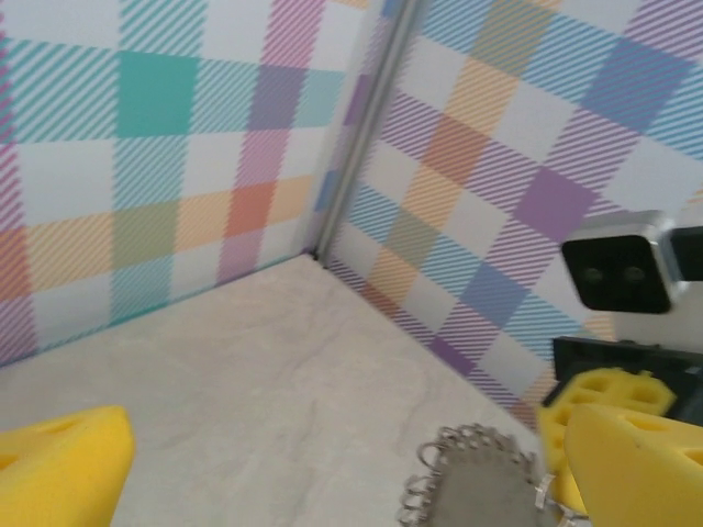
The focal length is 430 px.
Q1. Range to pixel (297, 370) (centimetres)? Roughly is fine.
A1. 61

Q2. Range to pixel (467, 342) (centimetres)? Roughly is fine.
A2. 77

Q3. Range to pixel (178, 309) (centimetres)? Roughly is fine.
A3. 63

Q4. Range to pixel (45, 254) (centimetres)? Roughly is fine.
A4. 46

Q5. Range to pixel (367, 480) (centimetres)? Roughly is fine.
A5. 51

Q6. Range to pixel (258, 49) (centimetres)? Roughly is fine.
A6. 52

